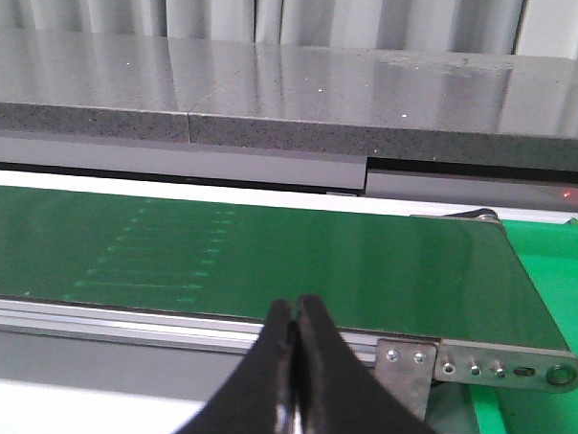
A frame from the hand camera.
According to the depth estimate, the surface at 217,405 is 2.8 in from the camera.
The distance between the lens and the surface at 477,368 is 10.6 in.
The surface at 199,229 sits 14.9 in from the camera.
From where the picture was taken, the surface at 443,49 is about 41.5 in away.
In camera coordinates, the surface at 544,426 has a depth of 12.0 in.
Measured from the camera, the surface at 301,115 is 22.6 in away.
